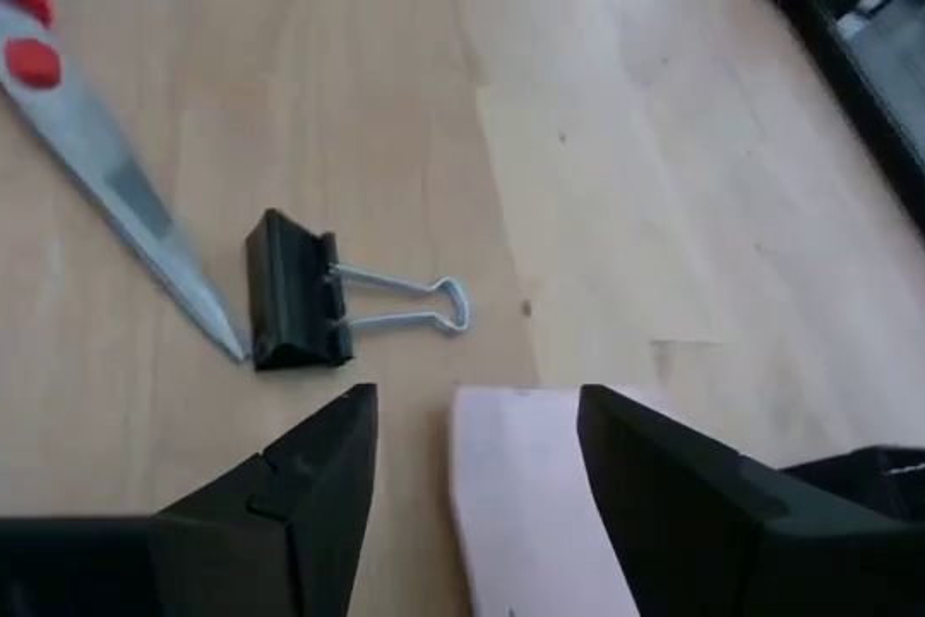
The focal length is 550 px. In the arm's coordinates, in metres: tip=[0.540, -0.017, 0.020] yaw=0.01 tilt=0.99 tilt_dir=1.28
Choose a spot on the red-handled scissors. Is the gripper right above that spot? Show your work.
Red-handled scissors: pixel (4, 26)
Spot straight below the gripper: (423, 445)
Offset right in the picture: about -0.111 m
Offset up in the picture: about 0.081 m
Picture right, in the arm's axes = (cos(yaw), sin(yaw)) = (cos(0.01), sin(0.01)) = (1.000, 0.010)
Picture up, in the arm's axes = (-sin(yaw), cos(yaw)) = (-0.010, 1.000)
Move = offset right * picture right + offset up * picture up = -0.111 * (1.000, 0.010) + 0.081 * (-0.010, 1.000) = (-0.112, 0.080) m
Target = tip + move = (0.540, -0.017) + (-0.112, 0.080) = (0.428, 0.063) m
Length of the move = sqrt((-0.112)^2 + 0.080^2) = 0.138 m
Lined up (within 0.02 m)? 0.138 >= 0.02, so no
